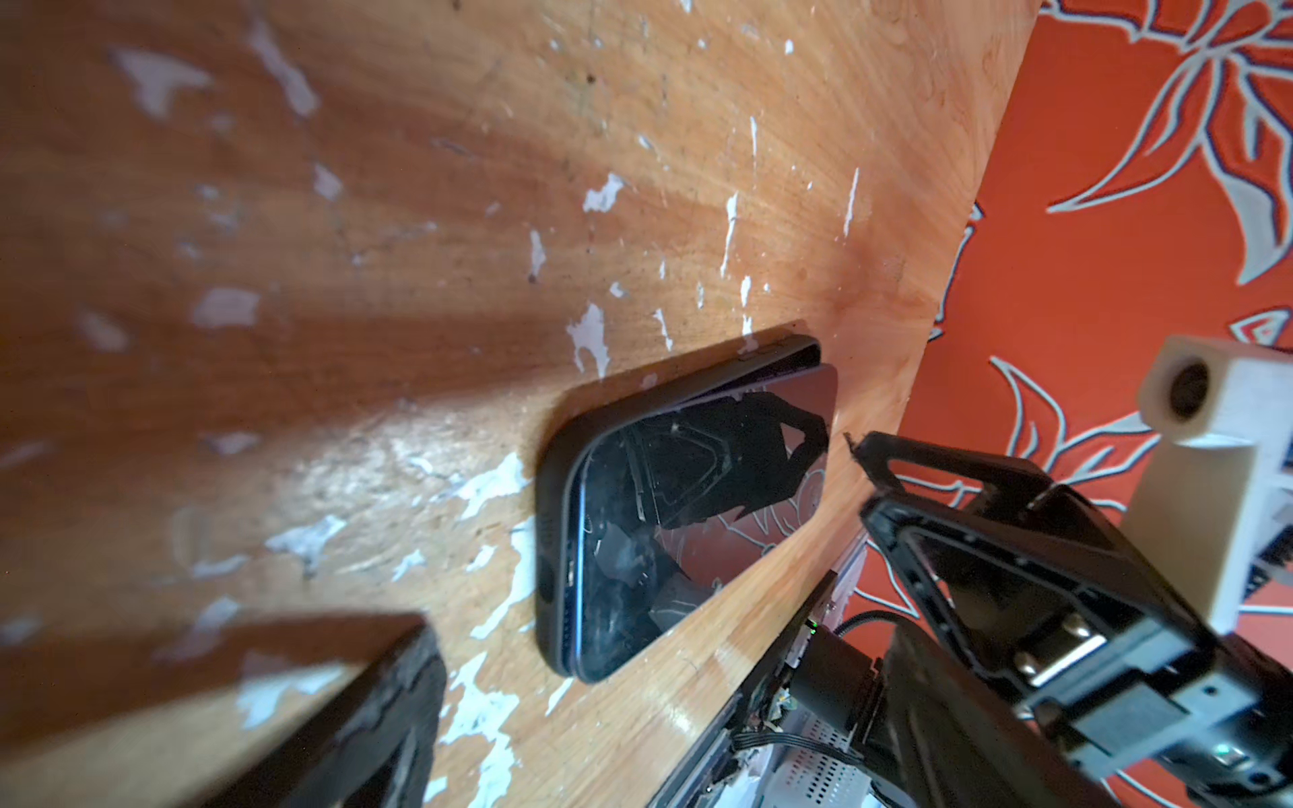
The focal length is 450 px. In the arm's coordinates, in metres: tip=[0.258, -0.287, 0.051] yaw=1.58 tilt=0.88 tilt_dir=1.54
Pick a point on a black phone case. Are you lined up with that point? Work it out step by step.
Black phone case: at (792, 355)
Spot straight below the gripper: (556, 571)
Error right in the image ~ 0.121 m
Error up in the image ~ 0.013 m
Image right, in the arm's axes = (cos(yaw), sin(yaw)) = (cos(1.58), sin(1.58)) = (-0.009, 1.000)
Image up, in the arm's axes = (-sin(yaw), cos(yaw)) = (-1.000, -0.009)
Move = error right * image right + error up * image up = 0.121 * (-0.009, 1.000) + 0.013 * (-1.000, -0.009) = (-0.014, 0.121) m
Goal = tip + move = (0.258, -0.287) + (-0.014, 0.121) = (0.244, -0.166) m
Length of the move = sqrt((-0.014)**2 + 0.121**2) = 0.122 m
Lined up (within 0.02 m)? 0.122 >= 0.02, so no
